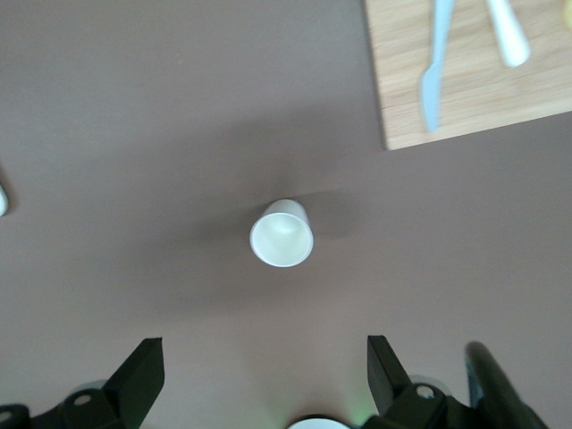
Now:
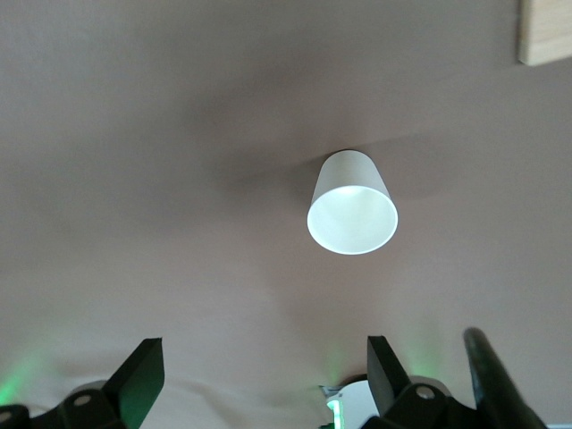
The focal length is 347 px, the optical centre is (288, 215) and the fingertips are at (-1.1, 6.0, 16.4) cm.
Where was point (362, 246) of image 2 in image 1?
[291, 261]
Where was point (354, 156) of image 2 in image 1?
[288, 202]
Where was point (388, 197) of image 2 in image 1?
[308, 226]
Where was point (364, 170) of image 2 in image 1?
[293, 210]
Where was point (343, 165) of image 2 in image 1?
[279, 206]
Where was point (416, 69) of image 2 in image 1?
[325, 146]
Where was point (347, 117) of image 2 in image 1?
[283, 176]
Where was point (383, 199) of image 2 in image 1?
[305, 228]
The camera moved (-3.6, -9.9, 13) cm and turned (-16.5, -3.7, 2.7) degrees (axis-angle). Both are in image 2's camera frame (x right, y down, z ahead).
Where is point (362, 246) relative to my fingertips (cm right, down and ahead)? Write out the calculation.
In image 1: (291, 261)
Lens distortion: small
Corrected for the turn = (291, 261) rotated by (16.5, 3.7, -2.7) degrees = (313, 160)
Shift in y = 160 - 246 = -86 px
Pixels from centre = 160 - 215 = -55 px
Depth = (focal length * move down - pixels from centre * move ahead) / shift = (347 * (-9.9) - (-55) * 13) / (-86) = (-3435.3 - (-715)) / (-86) = -2720.3 / (-86) = 31.6 cm
Right of the camera = (x - centre x) * depth / focal length = (362 - 288) * 31.6 / 347 = 6.7 cm
Down from the camera = (y - centre y) * depth / focal length = (246 - 215) * 31.6 / 347 = 2.8 cm
From the fingertips = (right, down, depth) - fingertips = (6.7, 2.8, 31.6) - (-1.1, 6.0, 16.4) = (7.8, -3.2, 15.2) cm
Between the fingers? no
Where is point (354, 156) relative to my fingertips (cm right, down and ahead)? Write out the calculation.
In image 1: (288, 202)
Lens distortion: small
Corrected for the turn = (288, 202) rotated by (16.5, 3.7, -2.7) degrees = (308, 97)
Shift in y = 97 - 156 = -59 px
Pixels from centre = 97 - 215 = -118 px
Depth = (focal length * move down - pixels from centre * move ahead) / shift = (347 * (-9.9) - (-118) * 13) / (-59) = (-3435.3 - (-1534)) / (-59) = -1901.3 / (-59) = 32.2 cm
Right of the camera = (x - centre x) * depth / focal length = (354 - 288) * 32.2 / 347 = 6.1 cm
Down from the camera = (y - centre y) * depth / focal length = (156 - 215) * 32.2 / 347 = -5.5 cm
From the fingertips = (right, down, depth) - fingertips = (6.1, -5.5, 32.2) - (-1.1, 6.0, 16.4) = (7.2, -11.5, 15.8) cm
Between the fingers? no
